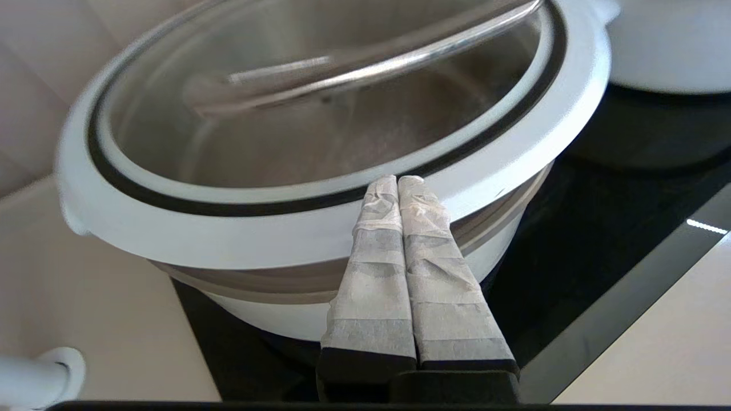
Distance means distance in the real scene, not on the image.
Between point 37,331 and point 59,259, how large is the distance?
7.0 centimetres

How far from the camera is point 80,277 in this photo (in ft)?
1.11

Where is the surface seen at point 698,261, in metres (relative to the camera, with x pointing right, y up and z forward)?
(0.258, -0.040, 0.285)

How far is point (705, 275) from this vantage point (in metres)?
0.28

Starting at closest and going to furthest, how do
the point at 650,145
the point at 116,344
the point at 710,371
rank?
the point at 710,371
the point at 116,344
the point at 650,145

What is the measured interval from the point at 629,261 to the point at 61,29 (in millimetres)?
521

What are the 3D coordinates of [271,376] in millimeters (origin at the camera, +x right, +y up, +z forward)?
(-70, -123, 272)

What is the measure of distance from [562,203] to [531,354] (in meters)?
0.14

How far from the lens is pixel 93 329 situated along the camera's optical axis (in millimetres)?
309

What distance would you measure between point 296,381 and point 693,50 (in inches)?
16.65

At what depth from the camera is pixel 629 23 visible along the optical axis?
12.63 inches

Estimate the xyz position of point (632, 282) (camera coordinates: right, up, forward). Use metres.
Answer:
(0.204, -0.056, 0.281)

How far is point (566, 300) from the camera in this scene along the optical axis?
0.915 ft

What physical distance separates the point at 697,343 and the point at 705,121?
219 mm

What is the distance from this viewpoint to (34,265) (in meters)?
0.35

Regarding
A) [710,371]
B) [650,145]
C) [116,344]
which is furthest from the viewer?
[650,145]

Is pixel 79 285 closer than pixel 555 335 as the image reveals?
No

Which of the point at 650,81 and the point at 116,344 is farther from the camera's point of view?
the point at 650,81

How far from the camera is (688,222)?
0.30m

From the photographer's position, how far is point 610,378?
25.0 cm

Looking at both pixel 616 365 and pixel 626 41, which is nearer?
pixel 616 365

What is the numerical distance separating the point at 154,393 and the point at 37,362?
92mm

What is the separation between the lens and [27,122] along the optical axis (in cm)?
35.8
